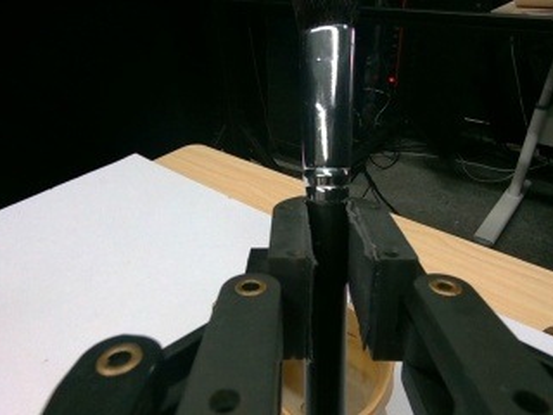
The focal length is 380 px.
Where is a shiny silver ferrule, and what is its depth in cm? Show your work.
Location: (327, 49)
Endpoints: (327, 26), (327, 199)
Size in pixels = 199 - 26 = 173 px
True size ≈ 3.8 cm
Distance = focal length * true size / size in pixels = 380 * 3.8 / 173 = 8.3 cm
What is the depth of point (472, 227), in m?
1.43
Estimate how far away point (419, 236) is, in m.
0.39
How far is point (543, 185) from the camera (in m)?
1.60
